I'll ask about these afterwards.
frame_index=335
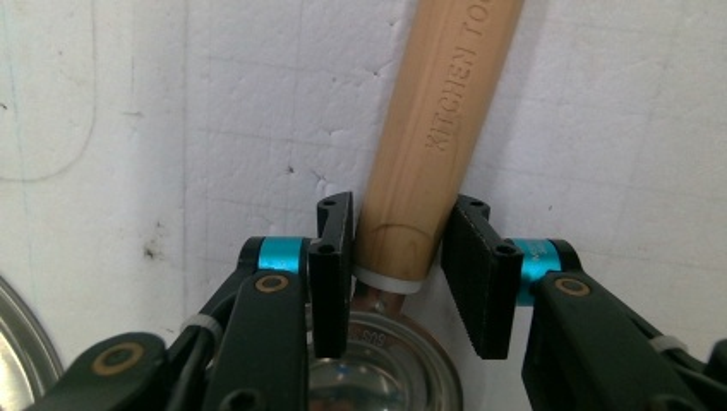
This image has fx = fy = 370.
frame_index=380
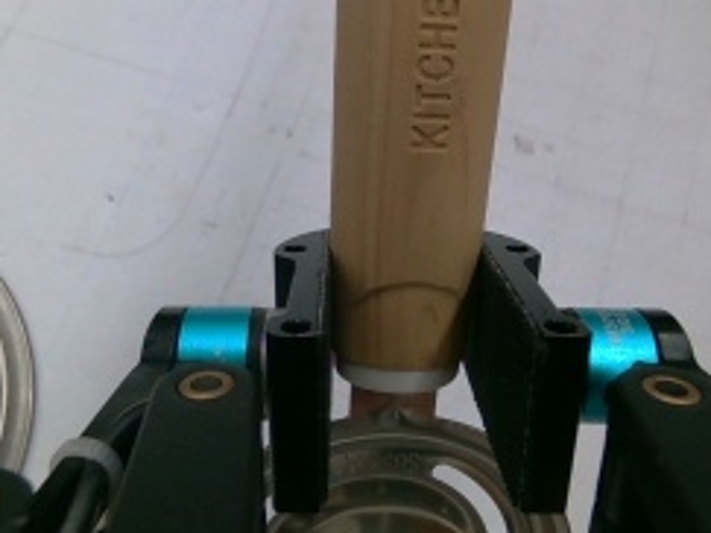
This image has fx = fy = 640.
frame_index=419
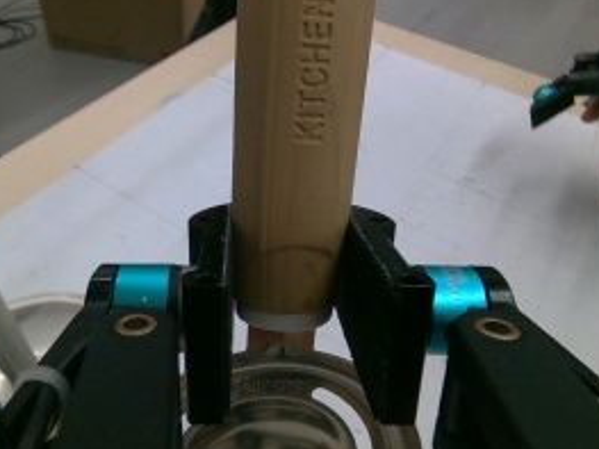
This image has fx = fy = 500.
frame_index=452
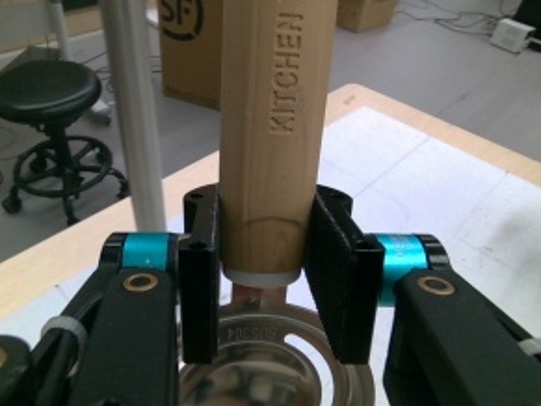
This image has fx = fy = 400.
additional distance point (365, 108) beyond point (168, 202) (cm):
23
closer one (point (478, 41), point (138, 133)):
point (138, 133)
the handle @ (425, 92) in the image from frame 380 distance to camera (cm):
8
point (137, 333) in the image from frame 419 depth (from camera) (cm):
7
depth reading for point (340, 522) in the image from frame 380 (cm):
9
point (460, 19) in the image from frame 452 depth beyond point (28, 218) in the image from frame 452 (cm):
181
